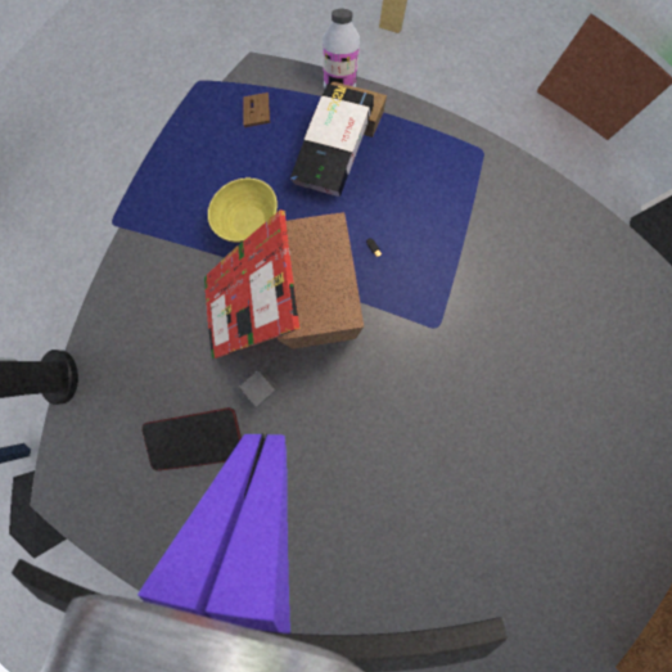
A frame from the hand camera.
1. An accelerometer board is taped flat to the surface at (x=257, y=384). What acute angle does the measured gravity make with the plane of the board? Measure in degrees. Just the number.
89
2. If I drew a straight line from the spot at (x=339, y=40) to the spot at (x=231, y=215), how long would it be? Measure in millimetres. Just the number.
317
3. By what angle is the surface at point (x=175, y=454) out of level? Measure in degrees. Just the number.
0
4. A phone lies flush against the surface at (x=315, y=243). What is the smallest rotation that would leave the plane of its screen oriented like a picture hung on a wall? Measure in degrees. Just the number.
90
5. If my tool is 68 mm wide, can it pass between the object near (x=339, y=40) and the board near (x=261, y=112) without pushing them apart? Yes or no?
yes
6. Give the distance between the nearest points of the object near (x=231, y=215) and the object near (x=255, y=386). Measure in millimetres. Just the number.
167
